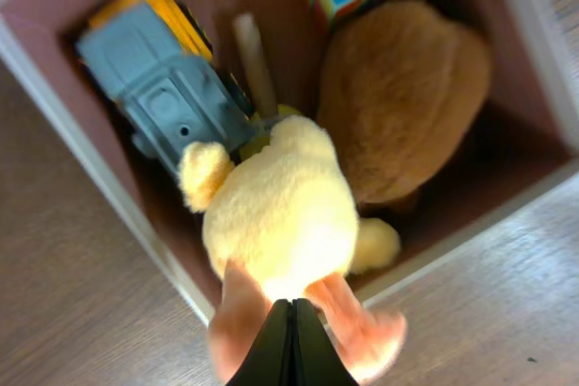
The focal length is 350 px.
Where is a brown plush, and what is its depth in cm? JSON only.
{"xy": [405, 73], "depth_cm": 15.2}
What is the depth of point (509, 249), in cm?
26.2
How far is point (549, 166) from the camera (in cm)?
17.0
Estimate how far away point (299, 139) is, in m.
0.139
